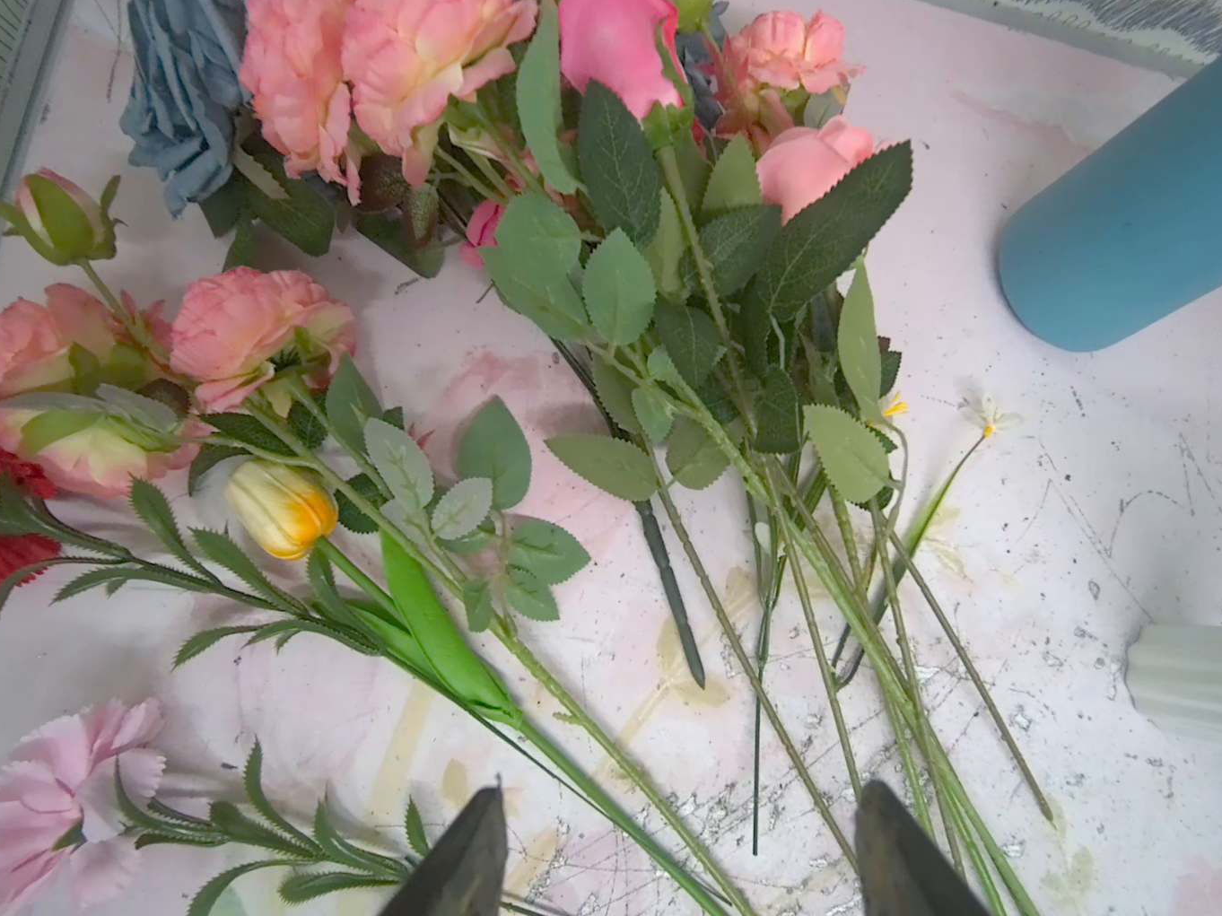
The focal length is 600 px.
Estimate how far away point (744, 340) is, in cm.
25.0
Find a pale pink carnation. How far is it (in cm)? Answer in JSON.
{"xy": [39, 823], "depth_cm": 20.9}
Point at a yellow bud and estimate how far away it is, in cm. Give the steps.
Location: (284, 509)
Opposite edges: (243, 463), (315, 542)
Span in pixels = sqrt((315 - 243)**2 + (542 - 463)**2) = 107 px
Actual span ~ 4.3 cm
Distance = focal length * actual span / span in pixels = 600 * 4.3 / 107 = 24.1 cm
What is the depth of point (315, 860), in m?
0.25
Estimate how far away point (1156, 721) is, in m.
0.35
